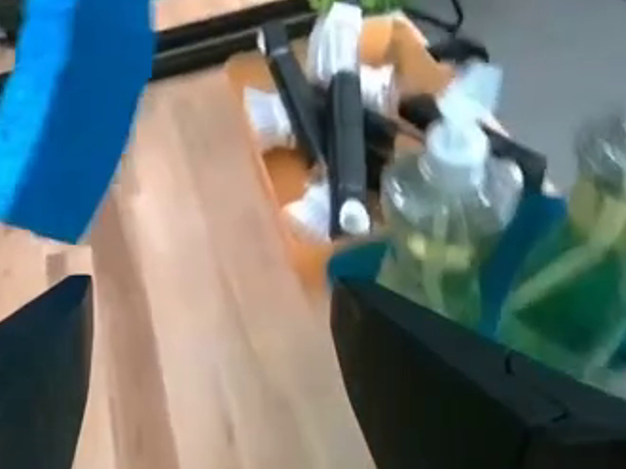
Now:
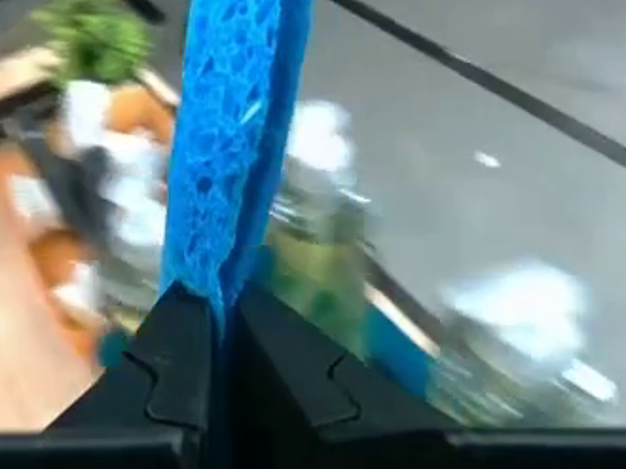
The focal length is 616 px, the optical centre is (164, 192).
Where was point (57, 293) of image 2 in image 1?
[287, 208]
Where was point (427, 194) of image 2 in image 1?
out of view
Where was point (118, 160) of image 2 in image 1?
[364, 90]
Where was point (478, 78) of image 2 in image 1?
out of view
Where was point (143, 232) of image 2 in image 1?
[457, 151]
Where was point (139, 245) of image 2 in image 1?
[448, 164]
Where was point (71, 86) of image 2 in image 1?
[333, 7]
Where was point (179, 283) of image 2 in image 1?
on the gripper
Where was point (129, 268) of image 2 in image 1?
[428, 186]
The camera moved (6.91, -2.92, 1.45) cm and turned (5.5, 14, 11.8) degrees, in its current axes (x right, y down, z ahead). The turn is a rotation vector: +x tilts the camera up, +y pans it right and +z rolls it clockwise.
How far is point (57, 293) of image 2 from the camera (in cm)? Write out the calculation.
In image 1: (287, 208)
Lens distortion: small
With the camera's turn undone = (287, 208) rotated by (-5.5, -14, -11.8) degrees = (143, 257)
Disparity in x = 143 − 57 = 86 px
Pixels from centre = 143 − 164 = -21 px
Depth = (focal length × move right − pixels from centre × move ahead) / disparity = (616 × 6.91 − (-21) × 1.45) / 86 = (4256.56 − (-30.45)) / 86 = 4287.01 / 86 = 49.8 cm
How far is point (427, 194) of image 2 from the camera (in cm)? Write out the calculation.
In image 1: out of view, so can't triangulate
Depth ≈ 169.6 cm
